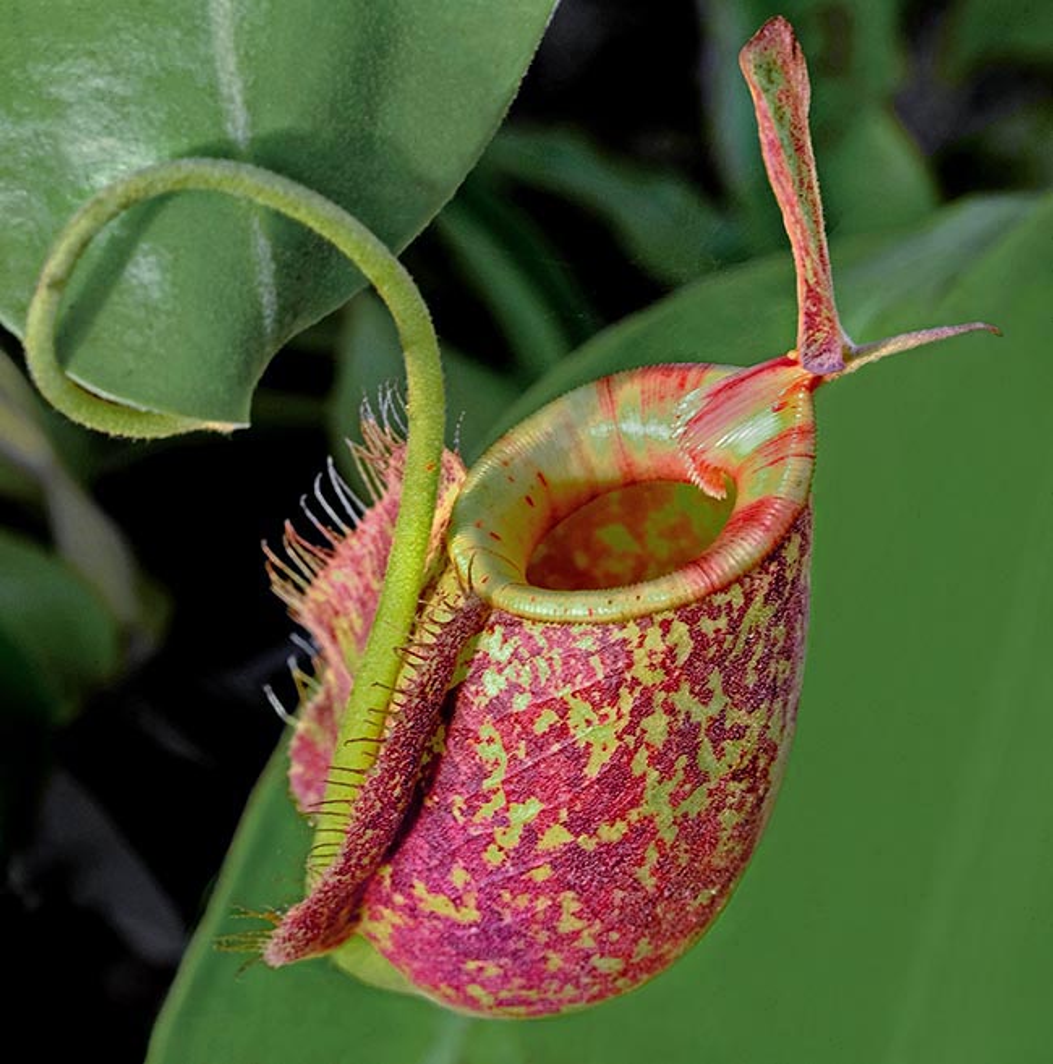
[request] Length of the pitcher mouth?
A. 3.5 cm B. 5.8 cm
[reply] A
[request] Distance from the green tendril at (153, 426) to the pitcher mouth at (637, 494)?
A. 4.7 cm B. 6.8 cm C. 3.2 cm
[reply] A
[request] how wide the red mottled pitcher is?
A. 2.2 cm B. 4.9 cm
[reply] B
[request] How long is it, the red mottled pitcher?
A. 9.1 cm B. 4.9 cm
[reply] A
